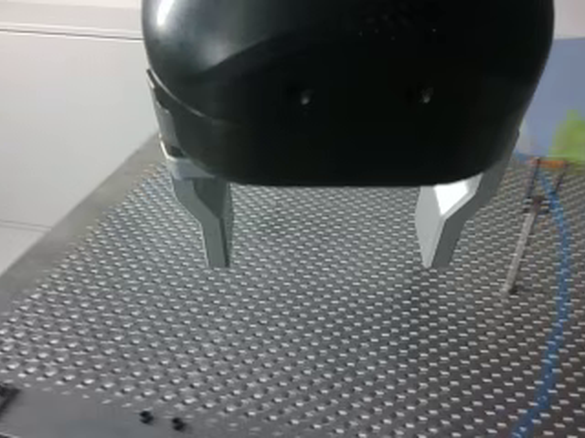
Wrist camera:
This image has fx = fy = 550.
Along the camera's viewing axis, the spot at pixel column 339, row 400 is 510 mm out.
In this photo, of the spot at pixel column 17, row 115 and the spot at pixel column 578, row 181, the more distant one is the spot at pixel column 17, row 115.
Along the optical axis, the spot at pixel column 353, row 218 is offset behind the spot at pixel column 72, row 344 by 229 mm.
